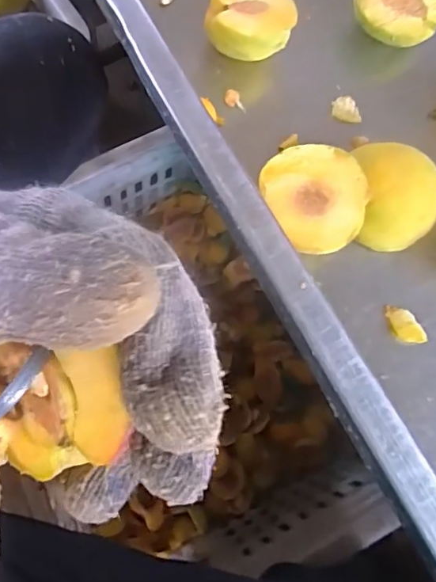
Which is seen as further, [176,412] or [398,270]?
[398,270]

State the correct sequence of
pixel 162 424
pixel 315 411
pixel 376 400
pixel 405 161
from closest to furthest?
pixel 162 424 < pixel 376 400 < pixel 405 161 < pixel 315 411

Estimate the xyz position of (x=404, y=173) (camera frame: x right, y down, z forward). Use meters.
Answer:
(0.107, -0.072, 0.322)

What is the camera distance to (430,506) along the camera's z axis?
0.887ft

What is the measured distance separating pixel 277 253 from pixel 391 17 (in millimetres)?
201

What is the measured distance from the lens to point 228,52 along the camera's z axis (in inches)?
13.55

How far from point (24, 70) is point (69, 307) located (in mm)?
261

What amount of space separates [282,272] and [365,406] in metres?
0.072

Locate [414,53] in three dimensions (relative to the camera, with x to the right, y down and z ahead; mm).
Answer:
(139, -173, 382)

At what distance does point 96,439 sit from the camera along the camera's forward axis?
15.3 cm

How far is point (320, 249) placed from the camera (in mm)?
313

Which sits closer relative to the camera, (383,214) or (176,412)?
(176,412)

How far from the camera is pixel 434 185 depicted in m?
0.326

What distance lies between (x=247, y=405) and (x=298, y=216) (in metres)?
0.338

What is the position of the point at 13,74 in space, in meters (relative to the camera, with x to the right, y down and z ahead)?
(-0.137, -0.146, 0.318)

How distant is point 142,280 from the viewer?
127 mm

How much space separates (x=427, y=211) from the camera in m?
0.327

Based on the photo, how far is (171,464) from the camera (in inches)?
5.87

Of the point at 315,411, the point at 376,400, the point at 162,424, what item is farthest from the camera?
the point at 315,411

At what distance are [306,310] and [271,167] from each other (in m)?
0.088

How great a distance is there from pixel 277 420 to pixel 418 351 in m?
0.286

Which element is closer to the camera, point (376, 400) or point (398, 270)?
point (376, 400)

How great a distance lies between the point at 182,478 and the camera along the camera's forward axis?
0.491 feet
